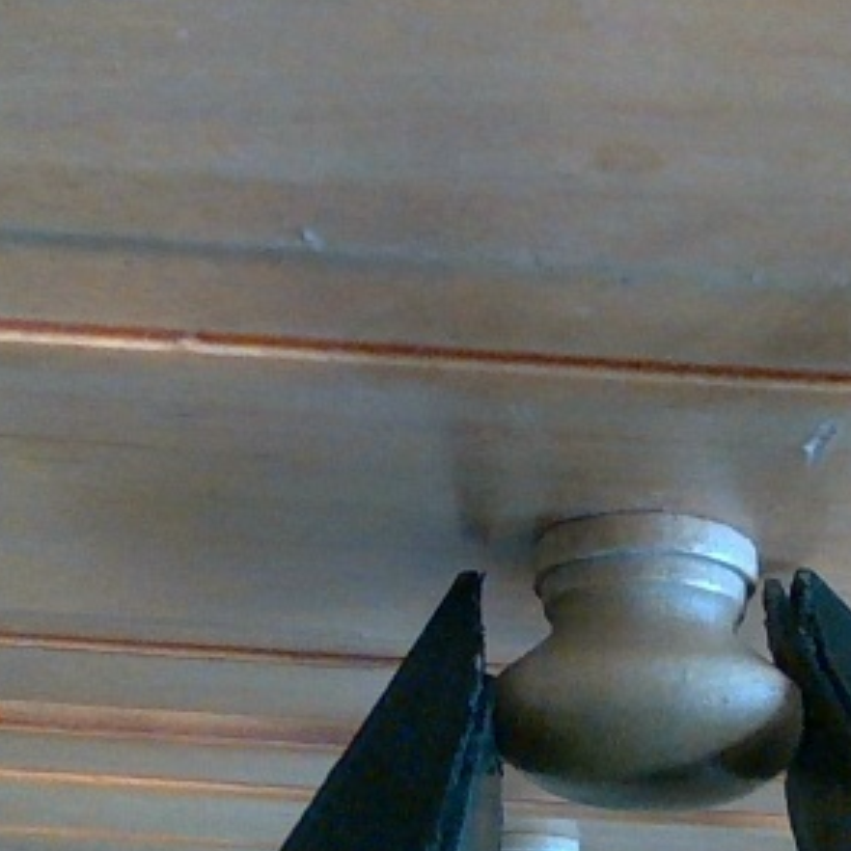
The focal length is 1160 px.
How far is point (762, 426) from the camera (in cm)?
7.2
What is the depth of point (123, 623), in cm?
11.4
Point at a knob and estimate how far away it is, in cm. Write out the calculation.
Location: (644, 707)
Edge pixels: (648, 513), (648, 806)
Span in pixels = 806 - 513 = 293 px
Real span ≈ 2.1 cm
Distance = focal length × real span / span in pixels = 1160 × 2.1 / 293 = 8.3 cm
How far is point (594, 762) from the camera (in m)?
0.08
